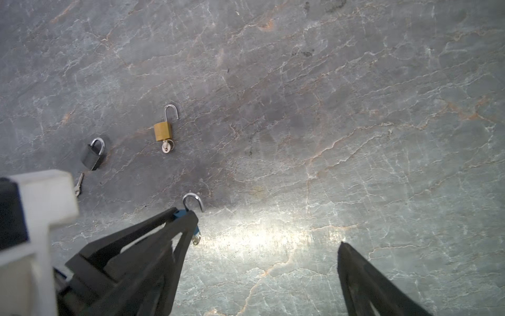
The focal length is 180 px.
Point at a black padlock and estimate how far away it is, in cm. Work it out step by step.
Position in the image: (92, 156)
Edge pixels: (85, 147), (102, 158)
Span in the image = sqrt((102 - 85)^2 + (158 - 147)^2) = 20 px
Real span: about 3.4 cm
Distance from the camera = focal length * real span / span in the image = 180 * 3.4 / 20 = 30.6 cm
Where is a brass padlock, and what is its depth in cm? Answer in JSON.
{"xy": [163, 135], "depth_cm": 26.4}
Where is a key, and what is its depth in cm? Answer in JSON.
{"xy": [79, 182], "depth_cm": 31.0}
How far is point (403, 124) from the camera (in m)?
0.21
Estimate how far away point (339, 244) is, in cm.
22.3
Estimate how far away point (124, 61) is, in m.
0.29
